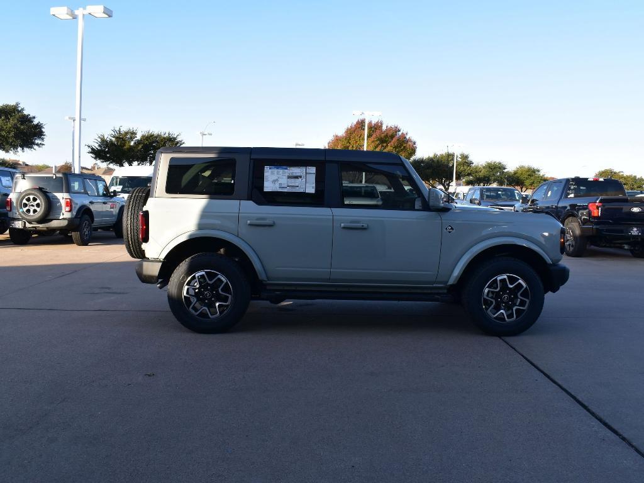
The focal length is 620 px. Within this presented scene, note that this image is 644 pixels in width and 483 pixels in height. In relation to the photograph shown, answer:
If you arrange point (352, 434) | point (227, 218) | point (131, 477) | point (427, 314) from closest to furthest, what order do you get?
point (131, 477)
point (352, 434)
point (227, 218)
point (427, 314)

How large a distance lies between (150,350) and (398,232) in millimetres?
2714

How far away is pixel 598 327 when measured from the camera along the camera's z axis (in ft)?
23.1

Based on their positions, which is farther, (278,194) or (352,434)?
(278,194)

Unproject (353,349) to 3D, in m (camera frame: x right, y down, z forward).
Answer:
(0.30, 1.04, 5.93)

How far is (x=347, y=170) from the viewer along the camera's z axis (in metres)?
6.54

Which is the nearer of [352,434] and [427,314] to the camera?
[352,434]

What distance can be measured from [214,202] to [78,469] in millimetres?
3475

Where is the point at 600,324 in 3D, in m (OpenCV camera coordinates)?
(3.24, 0.97, 7.22)

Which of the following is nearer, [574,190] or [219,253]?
[219,253]

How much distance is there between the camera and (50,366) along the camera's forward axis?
206 inches

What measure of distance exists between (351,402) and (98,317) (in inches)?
152

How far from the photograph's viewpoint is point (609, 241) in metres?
14.3

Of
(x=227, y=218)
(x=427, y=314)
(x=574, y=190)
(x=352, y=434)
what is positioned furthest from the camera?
(x=574, y=190)

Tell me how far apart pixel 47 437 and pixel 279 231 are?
3164mm

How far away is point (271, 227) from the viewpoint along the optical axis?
6398 mm

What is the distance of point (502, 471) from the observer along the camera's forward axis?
11.3ft

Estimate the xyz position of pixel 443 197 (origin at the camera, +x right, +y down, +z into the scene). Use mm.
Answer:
(1354, -486, 6906)

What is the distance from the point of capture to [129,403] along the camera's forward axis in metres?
4.40

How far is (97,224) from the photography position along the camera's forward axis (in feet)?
54.0

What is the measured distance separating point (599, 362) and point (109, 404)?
13.8 feet

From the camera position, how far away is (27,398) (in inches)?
176

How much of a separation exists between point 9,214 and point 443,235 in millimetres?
12050
